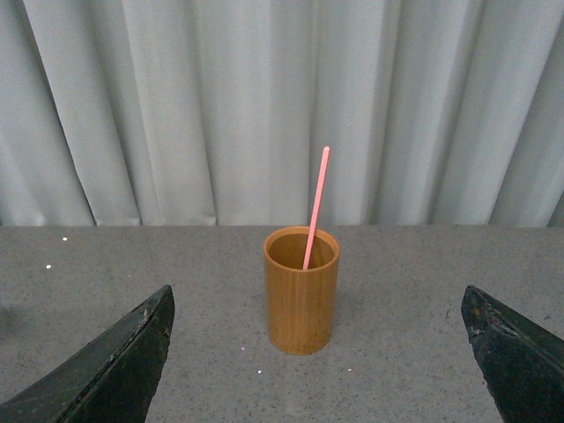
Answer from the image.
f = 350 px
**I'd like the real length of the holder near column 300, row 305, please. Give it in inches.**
approx. 5.9 in

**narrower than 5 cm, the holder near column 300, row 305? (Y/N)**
N

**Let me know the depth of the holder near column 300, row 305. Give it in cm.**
approx. 36.8 cm

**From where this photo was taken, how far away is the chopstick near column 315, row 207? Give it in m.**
approx. 0.399 m

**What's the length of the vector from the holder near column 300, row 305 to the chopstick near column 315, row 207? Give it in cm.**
approx. 10.9 cm

